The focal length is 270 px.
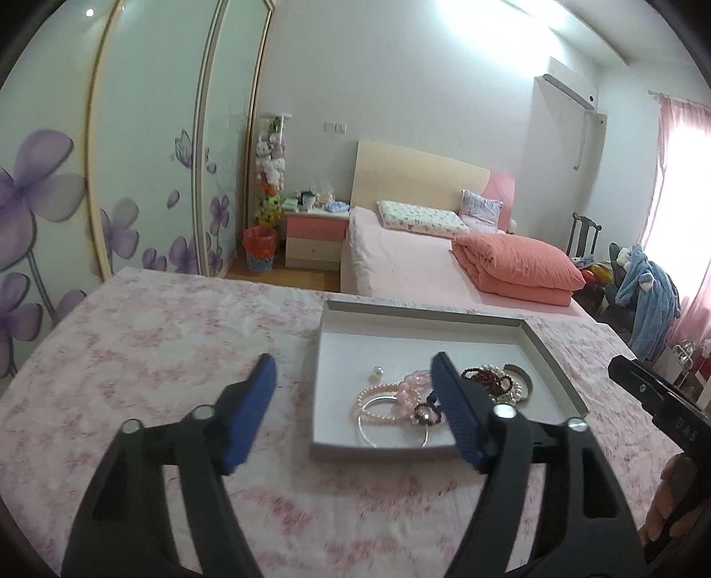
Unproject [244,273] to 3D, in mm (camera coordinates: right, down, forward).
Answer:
(-822, -126, 1919)

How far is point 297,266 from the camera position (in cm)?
207.9

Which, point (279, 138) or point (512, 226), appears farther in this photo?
point (512, 226)

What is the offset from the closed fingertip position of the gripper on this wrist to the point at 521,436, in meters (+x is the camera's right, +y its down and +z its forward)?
(0.049, 0.008, -0.070)

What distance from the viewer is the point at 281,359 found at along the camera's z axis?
0.299 metres

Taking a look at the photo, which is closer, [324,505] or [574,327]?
[324,505]

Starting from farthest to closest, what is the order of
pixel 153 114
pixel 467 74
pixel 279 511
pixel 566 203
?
pixel 566 203, pixel 467 74, pixel 153 114, pixel 279 511

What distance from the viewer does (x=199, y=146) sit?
112.6 cm

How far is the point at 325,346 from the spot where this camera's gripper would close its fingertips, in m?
0.204

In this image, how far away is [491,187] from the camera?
2.092 meters

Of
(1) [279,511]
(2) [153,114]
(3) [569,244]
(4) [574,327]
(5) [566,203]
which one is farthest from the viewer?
(5) [566,203]

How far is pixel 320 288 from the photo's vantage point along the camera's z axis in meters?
1.890

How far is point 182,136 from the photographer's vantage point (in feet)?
3.208

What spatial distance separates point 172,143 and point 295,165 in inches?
47.28

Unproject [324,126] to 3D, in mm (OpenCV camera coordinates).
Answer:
(-237, -1293, 1876)

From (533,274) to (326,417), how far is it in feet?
4.223

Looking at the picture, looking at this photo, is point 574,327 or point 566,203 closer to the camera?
point 574,327

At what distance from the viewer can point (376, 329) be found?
36.6 cm

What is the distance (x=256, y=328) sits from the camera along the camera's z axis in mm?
338

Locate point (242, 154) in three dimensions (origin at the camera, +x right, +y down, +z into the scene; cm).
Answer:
(-86.8, -105.0, 181.2)

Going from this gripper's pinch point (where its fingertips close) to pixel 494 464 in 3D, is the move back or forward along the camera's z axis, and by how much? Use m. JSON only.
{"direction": "back", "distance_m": 0.074}

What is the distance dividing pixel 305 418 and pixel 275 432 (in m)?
0.033

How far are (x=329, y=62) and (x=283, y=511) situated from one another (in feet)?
8.027

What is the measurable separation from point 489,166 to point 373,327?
7.810 feet

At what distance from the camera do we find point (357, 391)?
0.903 feet

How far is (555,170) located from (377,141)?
1.910 meters

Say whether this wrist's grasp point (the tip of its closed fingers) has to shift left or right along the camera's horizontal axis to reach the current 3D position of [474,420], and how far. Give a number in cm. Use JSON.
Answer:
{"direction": "right", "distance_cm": 3.8}
